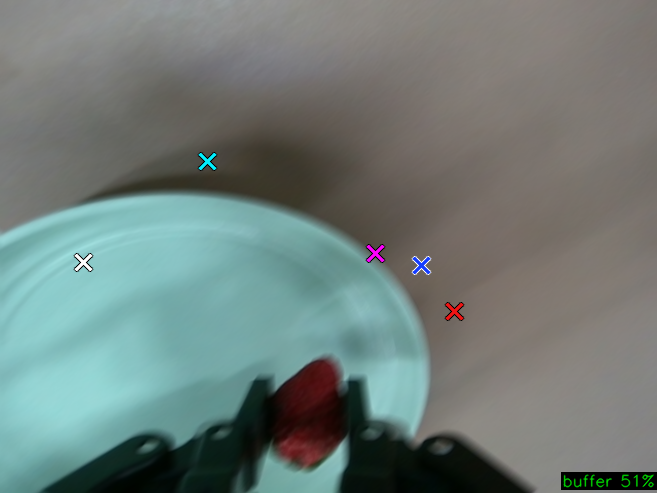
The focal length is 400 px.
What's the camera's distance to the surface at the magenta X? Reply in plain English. About 17.7 centimeters from the camera.
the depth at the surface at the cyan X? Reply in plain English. Close to 14.5 centimeters.
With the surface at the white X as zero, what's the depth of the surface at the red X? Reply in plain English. 6.1 centimeters behind.
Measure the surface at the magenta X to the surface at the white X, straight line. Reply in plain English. Just about 11.4 centimeters.
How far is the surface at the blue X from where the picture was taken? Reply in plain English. 18.6 centimeters.
